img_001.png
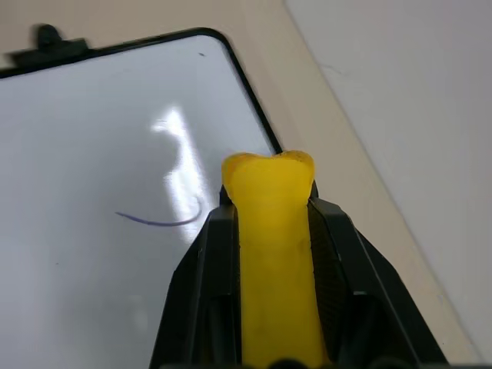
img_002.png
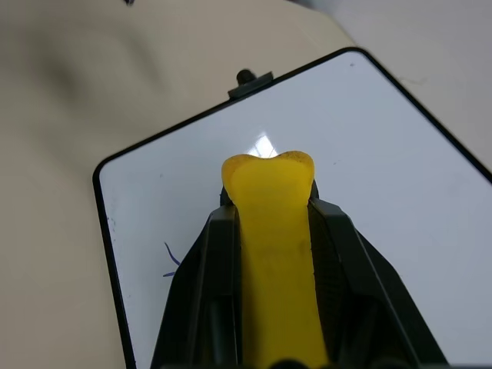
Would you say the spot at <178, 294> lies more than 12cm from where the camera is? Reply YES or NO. NO
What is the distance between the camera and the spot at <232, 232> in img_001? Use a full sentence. The depth at the spot at <232, 232> in img_001 is 7.6cm.
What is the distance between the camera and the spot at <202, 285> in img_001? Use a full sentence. Measured from the camera, the spot at <202, 285> in img_001 is 6.4cm away.
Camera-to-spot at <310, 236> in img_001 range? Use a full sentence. The spot at <310, 236> in img_001 is at a depth of 8.6cm.
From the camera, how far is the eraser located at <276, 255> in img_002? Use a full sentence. The z-distance from the camera to the eraser located at <276, 255> in img_002 is 8.7cm.
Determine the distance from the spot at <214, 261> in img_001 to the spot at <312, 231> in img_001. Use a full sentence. The 3D distance between the spot at <214, 261> in img_001 and the spot at <312, 231> in img_001 comes to 3.0cm.
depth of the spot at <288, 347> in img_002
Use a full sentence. The distance between the lens and the spot at <288, 347> in img_002 is 7.7cm.
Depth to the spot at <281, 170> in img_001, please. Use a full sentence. The spot at <281, 170> in img_001 appears at a camera distance of 9.8cm.
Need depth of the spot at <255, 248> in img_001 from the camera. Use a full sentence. The estimated depth of the spot at <255, 248> in img_001 from the camera is 8.5cm.
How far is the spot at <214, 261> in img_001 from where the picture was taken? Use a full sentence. The camera sees the spot at <214, 261> in img_001 at a depth of 6.9cm.
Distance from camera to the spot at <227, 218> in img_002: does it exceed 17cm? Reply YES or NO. NO
